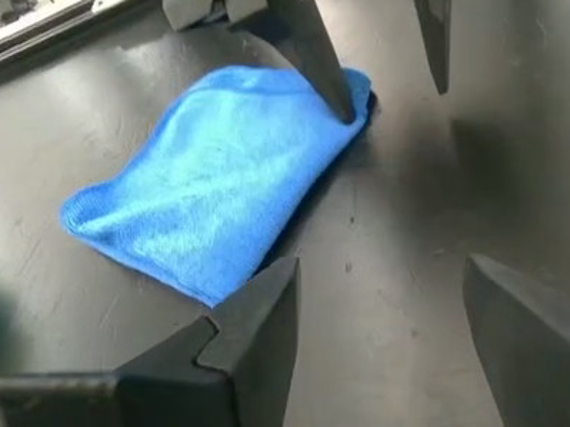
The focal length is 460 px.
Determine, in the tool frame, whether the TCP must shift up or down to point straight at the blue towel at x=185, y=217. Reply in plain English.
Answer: It's down.
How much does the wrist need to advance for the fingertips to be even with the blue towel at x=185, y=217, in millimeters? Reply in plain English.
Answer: Close to 124 mm.
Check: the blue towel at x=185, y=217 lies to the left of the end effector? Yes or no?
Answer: Yes
